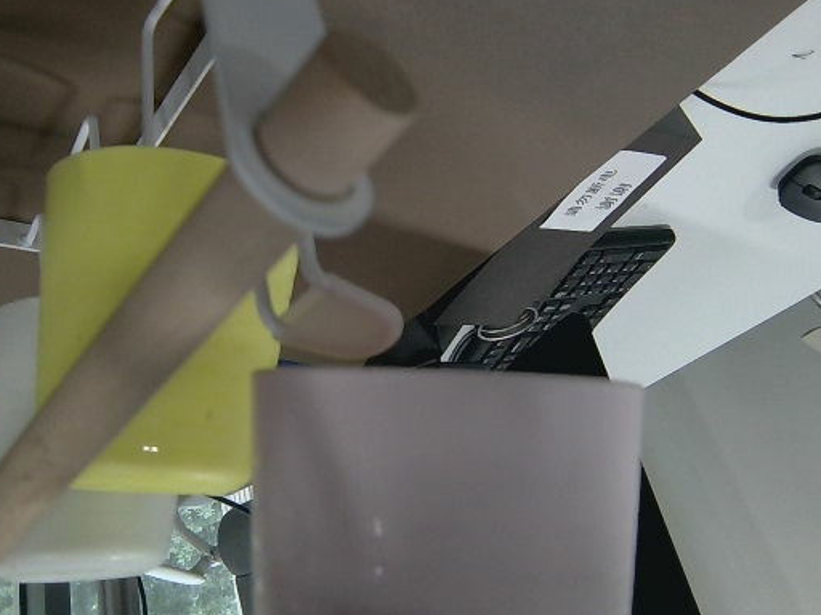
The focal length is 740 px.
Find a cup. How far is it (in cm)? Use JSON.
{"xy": [446, 513], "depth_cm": 10.2}
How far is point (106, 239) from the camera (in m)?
0.184
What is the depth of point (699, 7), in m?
0.324
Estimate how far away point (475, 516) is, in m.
0.102
